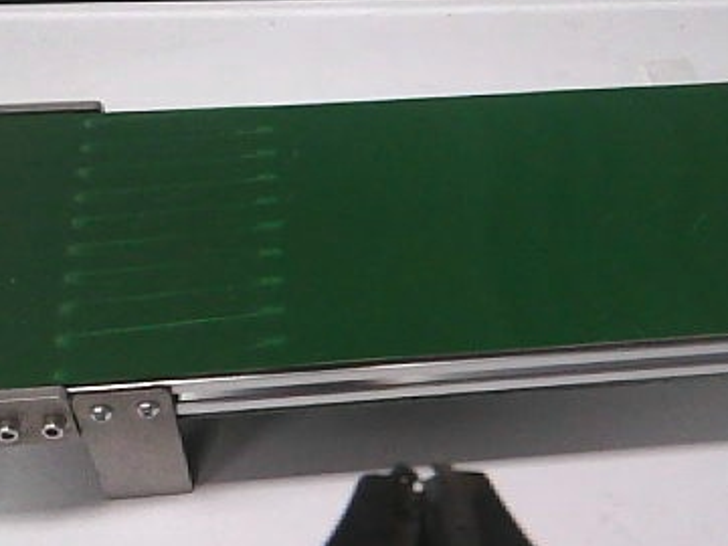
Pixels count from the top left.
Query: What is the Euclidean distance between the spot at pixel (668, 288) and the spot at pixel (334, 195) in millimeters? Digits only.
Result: 140
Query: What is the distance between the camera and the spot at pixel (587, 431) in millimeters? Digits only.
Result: 424
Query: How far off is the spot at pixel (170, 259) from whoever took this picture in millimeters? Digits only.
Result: 391
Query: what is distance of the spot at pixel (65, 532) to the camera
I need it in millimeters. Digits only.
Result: 391
